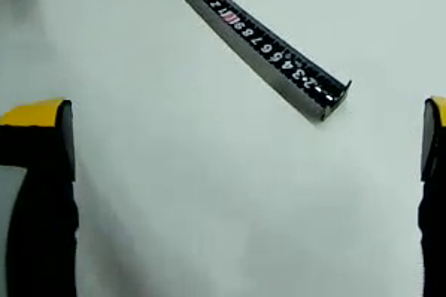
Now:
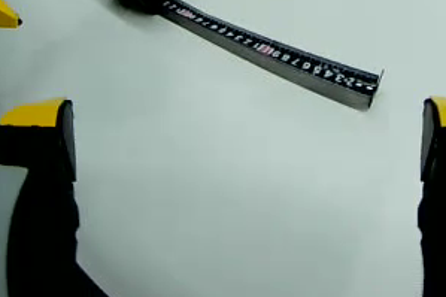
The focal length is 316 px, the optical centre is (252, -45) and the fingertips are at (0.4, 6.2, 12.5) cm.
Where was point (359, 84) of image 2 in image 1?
[319, 90]
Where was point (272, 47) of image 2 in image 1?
[238, 16]
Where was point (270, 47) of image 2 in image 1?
[237, 16]
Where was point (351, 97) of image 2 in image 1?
[305, 102]
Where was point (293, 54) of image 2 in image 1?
[257, 31]
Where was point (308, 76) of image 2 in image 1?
[263, 62]
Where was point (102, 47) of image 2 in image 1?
out of view
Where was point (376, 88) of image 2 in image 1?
[337, 101]
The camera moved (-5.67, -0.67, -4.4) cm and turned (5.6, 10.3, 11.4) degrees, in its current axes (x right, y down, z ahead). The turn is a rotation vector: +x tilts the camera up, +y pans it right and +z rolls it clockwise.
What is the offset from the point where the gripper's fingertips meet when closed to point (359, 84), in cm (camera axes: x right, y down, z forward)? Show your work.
Match in image 1: (319, 90)
Lens distortion: too large to triangulate
Estimated depth ≈ 21.5 cm
Right of the camera ≈ 8.1 cm
Down from the camera ≈ 9.8 cm
From the fingertips = (right, down, depth) - fingertips = (8.1, 9.8, 21.5) - (0.4, 6.2, 12.5) = (7.7, 3.6, 9.0) cm
Between the fingers? no
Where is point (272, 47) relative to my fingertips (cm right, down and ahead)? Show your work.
Match in image 1: (238, 16)
Lens distortion: small
Without the rotation = (238, 16) rotated by (-5.6, -10.3, -11.4) degrees = (196, 58)
Shift in x = 196 - 272 = -76 px
Pixels from centre = 196 - 252 = -56 px
Depth = (focal length · move right - pixels from centre · move ahead) / shift = (316 · (-5.67) - (-56) · (-4.4)) / (-76) = (-1791.72 - 246.4) / (-76) = -2038.12 / (-76) = 26.8 cm
Right of the camera ≈ 1.7 cm
Down from the camera ≈ 8.0 cm
From the fingertips = (right, down, depth) - fingertips = (1.7, 8.0, 26.8) - (0.4, 6.2, 12.5) = (1.3, 1.8, 14.3) cm
Between the fingers? no
